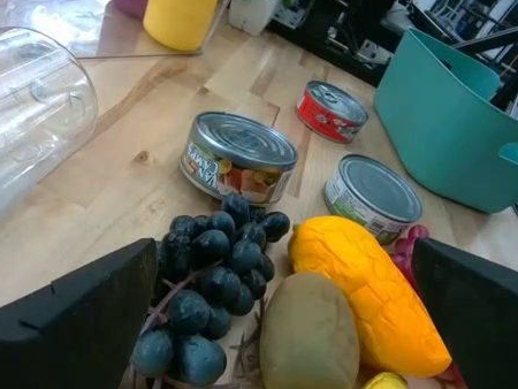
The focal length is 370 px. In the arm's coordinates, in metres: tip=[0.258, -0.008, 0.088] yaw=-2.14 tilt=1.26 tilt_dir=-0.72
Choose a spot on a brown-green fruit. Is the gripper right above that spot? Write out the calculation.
Brown-green fruit: pixel (309, 333)
Going straight down, the gripper lands at: (208, 356)
Error right in the picture ≈ 0.046 m
Error up in the picture ≈ 0.017 m
Picture right, in the arm's axes = (cos(yaw), sin(yaw)) = (cos(-2.14), sin(-2.14)) = (-0.539, -0.842)
Picture up, in the arm's axes = (-sin(yaw), cos(yaw)) = (0.842, -0.539)
Move = error right × picture right + error up × picture up = 0.046 × (-0.539, -0.842) + 0.017 × (0.842, -0.539) = (-0.010, -0.048) m
Target = tip + move = (0.258, -0.008) + (-0.010, -0.048) = (0.248, -0.056) m
Distance to move = √((-0.010)² + (-0.048)²) = 0.049 m
Lined up (within 0.02 m)? 0.049 ≥ 0.02, so no
